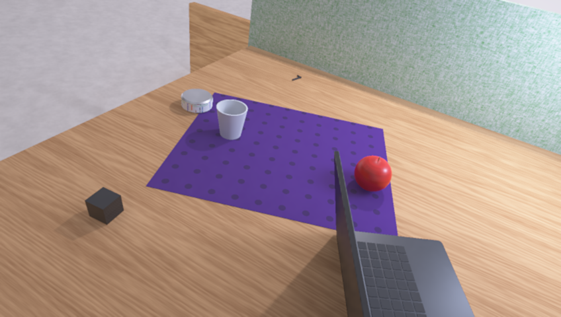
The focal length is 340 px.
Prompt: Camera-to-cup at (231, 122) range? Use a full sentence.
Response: The z-distance from the camera to the cup at (231, 122) is 810mm.

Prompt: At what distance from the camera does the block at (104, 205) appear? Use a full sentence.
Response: The distance from the camera to the block at (104, 205) is 582mm.

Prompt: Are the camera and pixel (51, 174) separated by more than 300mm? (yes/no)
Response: Yes

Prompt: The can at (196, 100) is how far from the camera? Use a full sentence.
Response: The distance from the camera to the can at (196, 100) comes out to 908mm.

